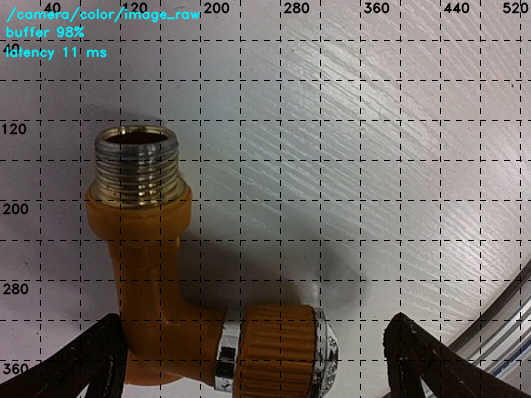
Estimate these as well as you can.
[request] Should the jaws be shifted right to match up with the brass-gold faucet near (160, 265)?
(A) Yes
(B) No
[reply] B
